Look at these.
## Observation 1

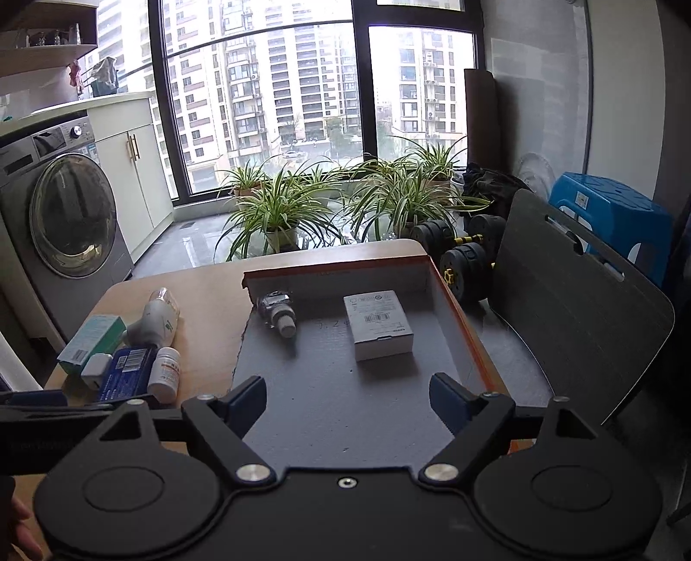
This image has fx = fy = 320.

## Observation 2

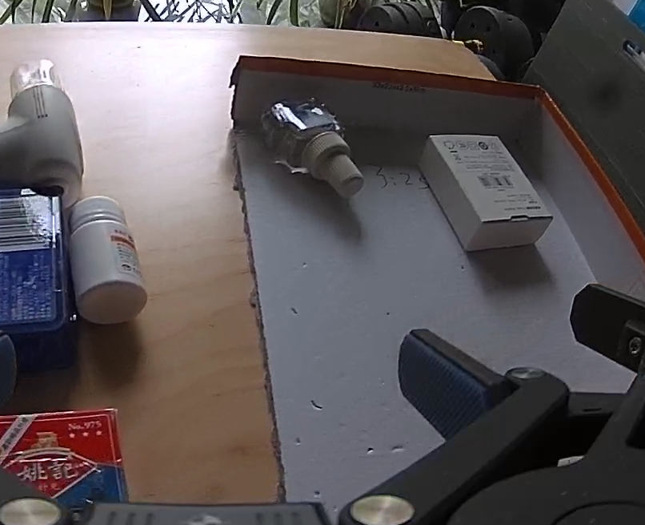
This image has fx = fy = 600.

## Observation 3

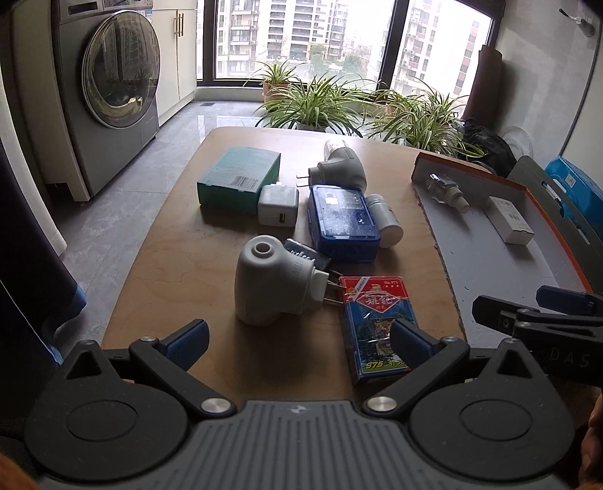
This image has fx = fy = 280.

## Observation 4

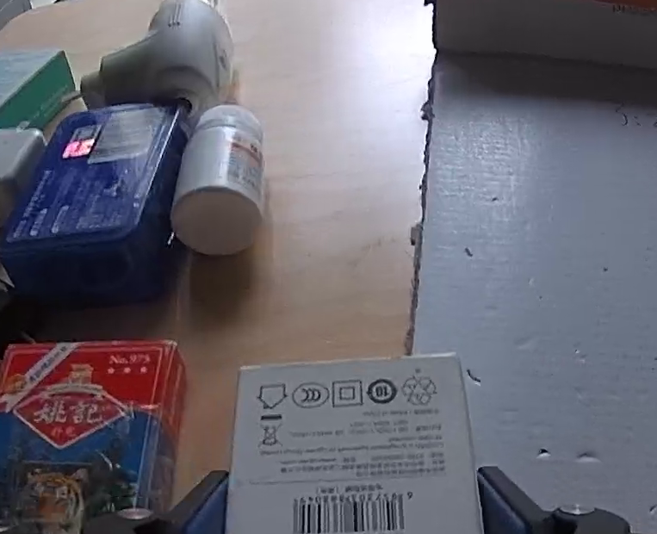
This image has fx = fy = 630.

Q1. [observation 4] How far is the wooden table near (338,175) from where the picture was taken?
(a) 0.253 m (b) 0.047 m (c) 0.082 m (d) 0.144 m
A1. a

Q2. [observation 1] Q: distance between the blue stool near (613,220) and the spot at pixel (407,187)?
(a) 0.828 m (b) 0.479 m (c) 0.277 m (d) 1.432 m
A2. a

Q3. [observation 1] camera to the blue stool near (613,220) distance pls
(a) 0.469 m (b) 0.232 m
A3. a

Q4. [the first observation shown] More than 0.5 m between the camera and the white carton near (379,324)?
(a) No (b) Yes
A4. a

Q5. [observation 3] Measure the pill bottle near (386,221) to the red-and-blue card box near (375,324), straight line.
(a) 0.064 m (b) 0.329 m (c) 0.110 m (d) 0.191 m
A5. c

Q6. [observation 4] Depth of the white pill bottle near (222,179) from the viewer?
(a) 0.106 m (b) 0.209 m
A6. b

